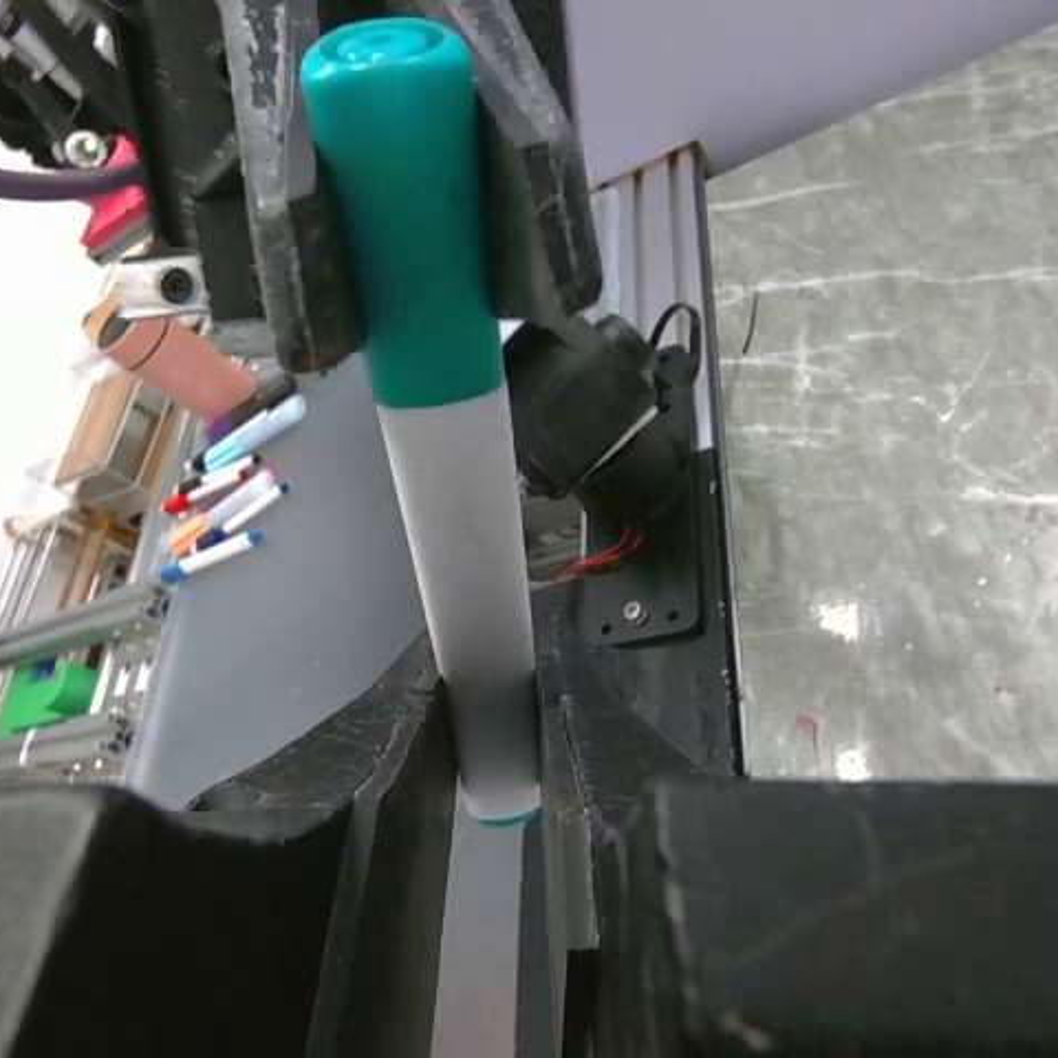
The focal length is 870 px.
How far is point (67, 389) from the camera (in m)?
2.269
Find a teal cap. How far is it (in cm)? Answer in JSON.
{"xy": [389, 82], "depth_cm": 6.1}
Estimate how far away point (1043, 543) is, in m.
0.387
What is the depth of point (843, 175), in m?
0.558
